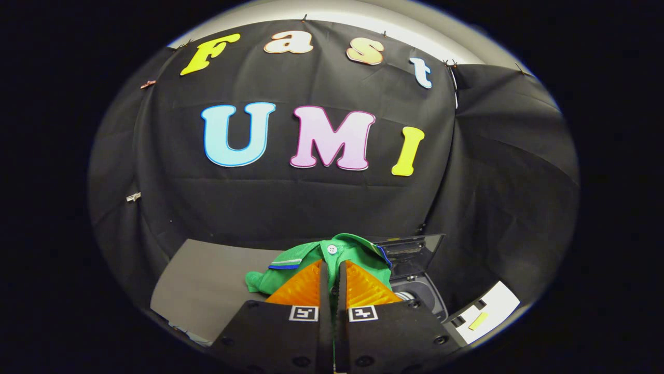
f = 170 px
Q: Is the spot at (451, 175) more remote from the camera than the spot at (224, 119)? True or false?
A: true
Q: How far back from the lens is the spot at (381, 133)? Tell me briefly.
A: Looks like 73.8 cm.
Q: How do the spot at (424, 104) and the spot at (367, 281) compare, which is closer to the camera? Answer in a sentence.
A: It looks like the spot at (367, 281) is nearer.
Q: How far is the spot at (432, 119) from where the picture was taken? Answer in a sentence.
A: That's 76.6 cm.
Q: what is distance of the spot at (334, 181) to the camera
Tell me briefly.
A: Depth: 78.5 cm.
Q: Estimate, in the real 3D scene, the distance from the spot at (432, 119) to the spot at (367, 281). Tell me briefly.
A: Close to 101.3 cm.
